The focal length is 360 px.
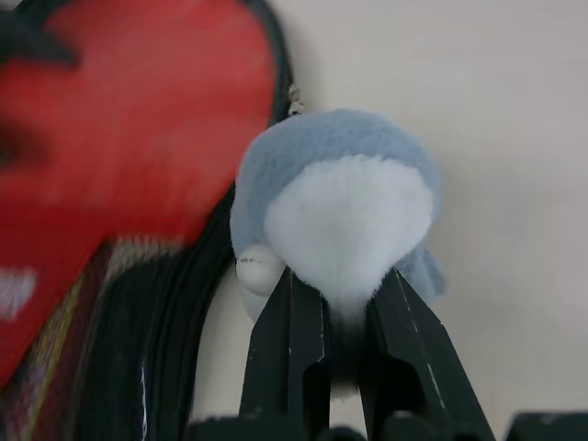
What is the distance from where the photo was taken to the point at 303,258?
0.07 m

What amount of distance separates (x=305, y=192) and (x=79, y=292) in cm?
14.2

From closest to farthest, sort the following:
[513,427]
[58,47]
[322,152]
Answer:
[513,427] < [322,152] < [58,47]

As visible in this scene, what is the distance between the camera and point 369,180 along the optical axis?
6.9 cm

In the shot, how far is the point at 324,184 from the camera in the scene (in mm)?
70

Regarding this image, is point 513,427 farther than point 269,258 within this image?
No

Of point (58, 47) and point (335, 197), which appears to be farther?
point (58, 47)

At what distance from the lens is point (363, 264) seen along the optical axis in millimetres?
66

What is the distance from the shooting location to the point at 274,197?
75mm

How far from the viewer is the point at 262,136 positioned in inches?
3.53

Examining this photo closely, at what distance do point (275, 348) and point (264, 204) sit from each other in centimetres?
3.1

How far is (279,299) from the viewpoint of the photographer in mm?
67

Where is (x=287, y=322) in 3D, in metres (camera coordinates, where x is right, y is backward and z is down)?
(0.000, -0.063, 0.018)

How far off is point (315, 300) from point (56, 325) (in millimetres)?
147

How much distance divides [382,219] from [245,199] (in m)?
0.04

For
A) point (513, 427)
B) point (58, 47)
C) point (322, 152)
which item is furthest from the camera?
point (58, 47)

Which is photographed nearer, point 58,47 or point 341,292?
point 341,292

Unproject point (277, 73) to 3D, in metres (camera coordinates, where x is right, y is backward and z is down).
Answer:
(-0.006, -0.184, -0.075)

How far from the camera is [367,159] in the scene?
71mm

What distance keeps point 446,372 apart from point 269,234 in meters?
0.04

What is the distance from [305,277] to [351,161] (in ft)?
0.08

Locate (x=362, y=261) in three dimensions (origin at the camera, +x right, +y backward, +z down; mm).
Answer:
(13, -66, 8)

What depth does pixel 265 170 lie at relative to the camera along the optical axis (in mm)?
81
